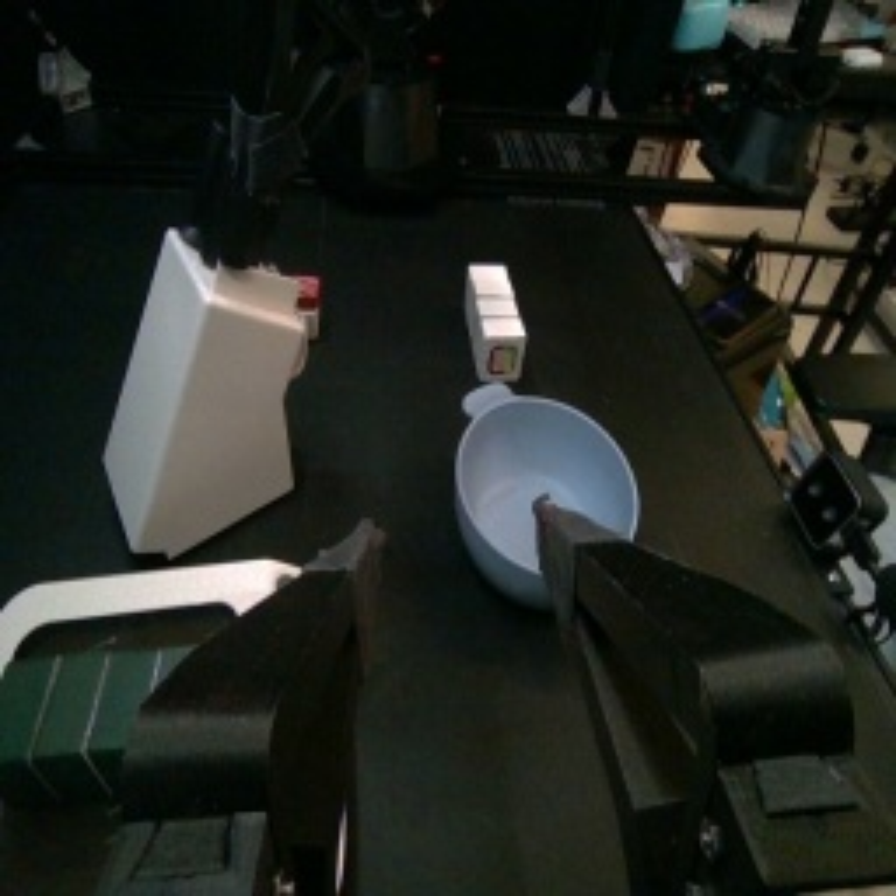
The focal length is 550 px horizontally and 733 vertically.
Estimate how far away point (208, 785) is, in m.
0.061
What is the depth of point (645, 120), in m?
0.797
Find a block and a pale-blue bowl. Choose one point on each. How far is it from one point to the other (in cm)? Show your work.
Block: pixel (197, 369), depth ~ 31.7 cm
Pale-blue bowl: pixel (530, 439), depth ~ 42.3 cm
Difference in the image plane ~ 21.0 cm
Depth difference = 42.3 - 31.7 = 10.6 cm
Total distance = sqrt(difference in the image plane**2 + depth difference**2) = sqrt(21.0**2 + 10.6**2) = 23.5 cm
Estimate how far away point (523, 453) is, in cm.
42.5
